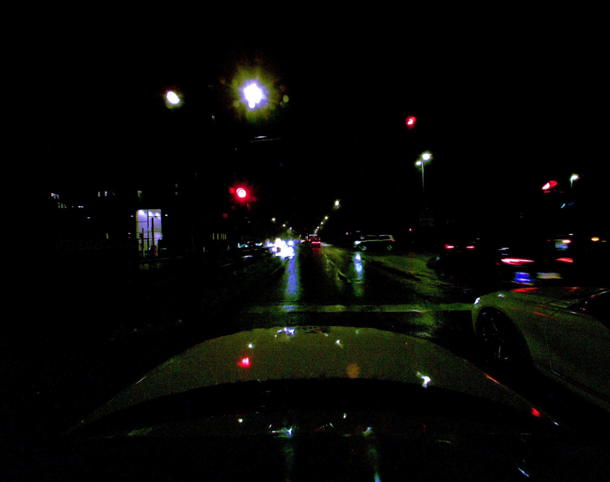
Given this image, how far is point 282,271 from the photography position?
11493 millimetres

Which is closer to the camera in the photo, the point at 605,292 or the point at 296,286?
the point at 605,292

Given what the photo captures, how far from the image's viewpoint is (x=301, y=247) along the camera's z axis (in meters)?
42.4

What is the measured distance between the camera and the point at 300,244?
42.4m

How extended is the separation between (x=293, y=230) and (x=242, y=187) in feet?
110

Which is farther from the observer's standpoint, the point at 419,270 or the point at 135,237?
the point at 135,237

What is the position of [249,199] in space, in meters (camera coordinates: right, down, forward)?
(-2.35, -1.54, 9.01)

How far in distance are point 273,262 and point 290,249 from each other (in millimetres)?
28558

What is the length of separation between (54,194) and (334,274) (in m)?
8.72

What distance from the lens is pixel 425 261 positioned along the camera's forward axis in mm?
14379

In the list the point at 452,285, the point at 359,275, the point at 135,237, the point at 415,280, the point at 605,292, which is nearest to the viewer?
the point at 605,292

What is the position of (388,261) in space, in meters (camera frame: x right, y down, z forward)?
(5.18, 1.42, 14.88)

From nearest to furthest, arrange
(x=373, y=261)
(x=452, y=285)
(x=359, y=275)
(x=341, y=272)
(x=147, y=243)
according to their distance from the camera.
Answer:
(x=452, y=285) < (x=359, y=275) < (x=341, y=272) < (x=373, y=261) < (x=147, y=243)

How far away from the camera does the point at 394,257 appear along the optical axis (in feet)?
57.6

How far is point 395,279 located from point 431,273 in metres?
2.31

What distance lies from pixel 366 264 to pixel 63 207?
12.4 meters

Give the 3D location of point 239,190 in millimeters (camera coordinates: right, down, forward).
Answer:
(-2669, -1881, 8752)

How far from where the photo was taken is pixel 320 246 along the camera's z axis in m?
44.3

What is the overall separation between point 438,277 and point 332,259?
8913 millimetres

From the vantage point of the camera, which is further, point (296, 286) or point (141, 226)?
point (141, 226)

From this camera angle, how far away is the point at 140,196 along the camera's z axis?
42.7 m

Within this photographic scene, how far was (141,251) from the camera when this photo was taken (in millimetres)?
27120

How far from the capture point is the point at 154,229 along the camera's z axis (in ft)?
93.9
